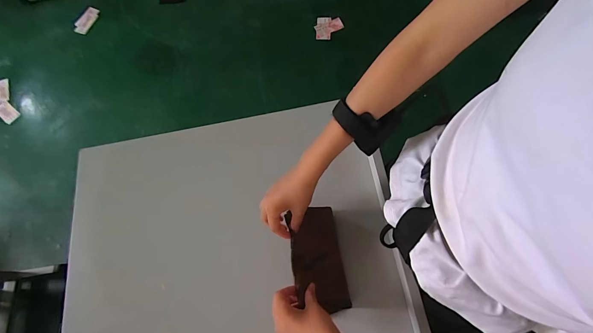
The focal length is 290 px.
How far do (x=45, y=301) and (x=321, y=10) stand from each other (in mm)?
1981

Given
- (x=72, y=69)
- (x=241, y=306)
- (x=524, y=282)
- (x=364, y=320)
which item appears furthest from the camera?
(x=72, y=69)

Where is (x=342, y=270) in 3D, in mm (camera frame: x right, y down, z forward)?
(77, 176, 496)

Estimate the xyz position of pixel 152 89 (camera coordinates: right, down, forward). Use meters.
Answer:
(-0.723, -0.384, 1.473)

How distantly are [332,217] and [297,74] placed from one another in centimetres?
117.7

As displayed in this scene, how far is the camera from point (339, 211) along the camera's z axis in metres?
0.53

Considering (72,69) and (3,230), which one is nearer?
(3,230)

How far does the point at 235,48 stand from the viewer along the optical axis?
62.55 inches

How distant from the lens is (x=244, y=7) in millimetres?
1693

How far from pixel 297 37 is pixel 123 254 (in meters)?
1.39

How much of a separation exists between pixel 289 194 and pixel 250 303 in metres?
0.27

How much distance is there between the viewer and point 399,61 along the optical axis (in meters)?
0.32

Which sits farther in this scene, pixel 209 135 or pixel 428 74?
pixel 209 135

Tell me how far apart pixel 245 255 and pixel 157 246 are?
176 mm

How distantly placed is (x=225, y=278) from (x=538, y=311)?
0.49m

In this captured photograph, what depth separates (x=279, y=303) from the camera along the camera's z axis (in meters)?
0.39

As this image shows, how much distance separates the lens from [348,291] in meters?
0.48

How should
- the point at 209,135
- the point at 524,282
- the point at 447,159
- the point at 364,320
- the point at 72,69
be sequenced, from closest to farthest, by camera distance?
the point at 524,282 < the point at 447,159 < the point at 364,320 < the point at 209,135 < the point at 72,69

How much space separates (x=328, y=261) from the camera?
0.49 metres

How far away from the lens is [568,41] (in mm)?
164

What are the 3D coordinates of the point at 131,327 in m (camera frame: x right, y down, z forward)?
(-0.294, 0.287, 0.524)

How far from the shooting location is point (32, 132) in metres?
1.49

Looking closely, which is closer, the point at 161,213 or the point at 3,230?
the point at 161,213
